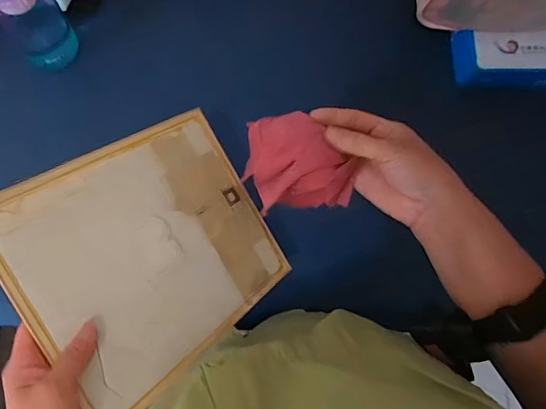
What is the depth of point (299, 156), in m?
0.382
